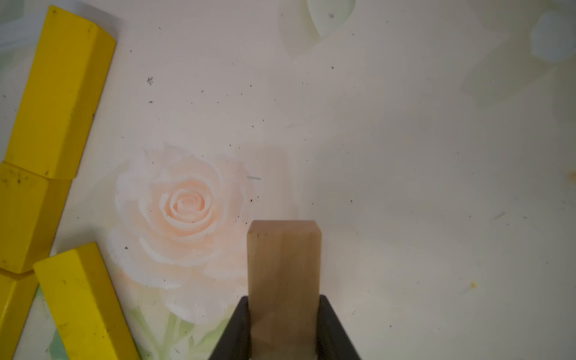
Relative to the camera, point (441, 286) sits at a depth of fifteen centimetres.
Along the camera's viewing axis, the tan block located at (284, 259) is eight centimetres out.
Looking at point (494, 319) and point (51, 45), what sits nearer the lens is point (51, 45).
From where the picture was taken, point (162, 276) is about fifteen centimetres away.
